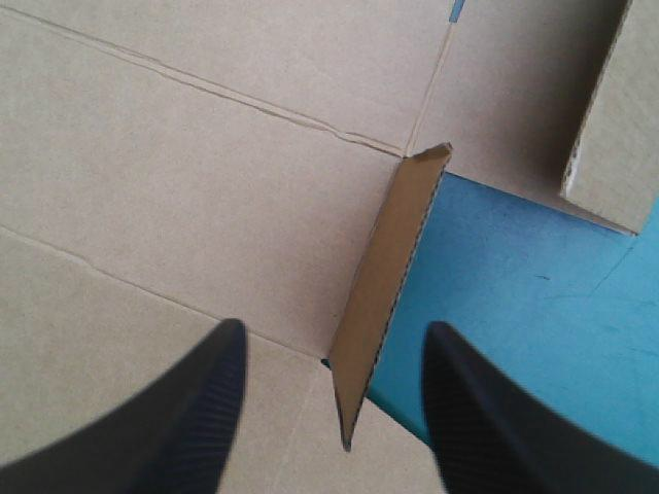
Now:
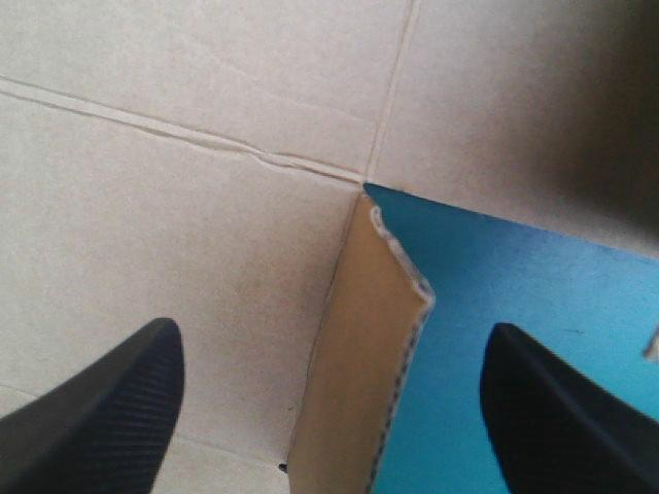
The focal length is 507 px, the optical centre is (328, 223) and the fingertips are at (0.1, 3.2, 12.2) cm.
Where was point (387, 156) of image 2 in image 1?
[421, 140]
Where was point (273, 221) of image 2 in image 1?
[339, 178]
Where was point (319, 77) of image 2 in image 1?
[381, 85]
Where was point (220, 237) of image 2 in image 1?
[301, 186]
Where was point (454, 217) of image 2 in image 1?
[463, 185]
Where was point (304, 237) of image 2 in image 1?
[359, 191]
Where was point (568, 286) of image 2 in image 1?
[540, 243]
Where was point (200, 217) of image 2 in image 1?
[289, 172]
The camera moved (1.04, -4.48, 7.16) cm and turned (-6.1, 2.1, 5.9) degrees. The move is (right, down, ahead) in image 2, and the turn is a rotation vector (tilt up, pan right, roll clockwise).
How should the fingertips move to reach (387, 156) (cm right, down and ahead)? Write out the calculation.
Same point in image 1: (421, 140)
Lens distortion: small
Without the rotation = (421, 140) rotated by (6.1, -2.1, -5.9) degrees = (392, 76)
Shift in y = 76 - 156 = -80 px
Pixels from centre = 76 - 223 = -147 px
Depth = (focal length · move down - pixels from centre · move ahead) / shift = (507 · (-4.48) - (-147) · 7.16) / (-80) = (-2271.36 - (-1052.52)) / (-80) = -1218.84 / (-80) = 15.2 cm
Right of the camera = (x - centre x) · depth / focal length = (387 - 328) · 15.2 / 507 = 1.8 cm
Down from the camera = (y - centre y) · depth / focal length = (156 - 223) · 15.2 / 507 = -2.0 cm
From the fingertips = (right, down, depth) - fingertips = (1.8, -2.0, 15.2) - (0.1, 3.2, 12.2) = (1.7, -5.2, 3.0) cm
If I closed now, would that point be between the fingertips? no
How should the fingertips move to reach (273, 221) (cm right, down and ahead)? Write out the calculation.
Same point in image 1: (339, 178)
Lens distortion: small
Without the rotation = (339, 178) rotated by (6.1, -2.1, -5.9) degrees = (313, 123)
Shift in y = 123 - 221 = -98 px
Pixels from centre = 123 - 223 = -100 px
Depth = (focal length · move down - pixels from centre · move ahead) / shift = (507 · (-4.48) - (-100) · 7.16) / (-98) = (-2271.36 - (-716)) / (-98) = -1555.36 / (-98) = 15.9 cm
Right of the camera = (x - centre x) · depth / focal length = (273 - 328) · 15.9 / 507 = -1.7 cm
Down from the camera = (y - centre y) · depth / focal length = (221 - 223) · 15.9 / 507 = -0.1 cm
From the fingertips = (right, down, depth) - fingertips = (-1.7, -0.1, 15.9) - (0.1, 3.2, 12.2) = (-1.8, -3.3, 3.7) cm
If I closed now, would that point be between the fingertips? no
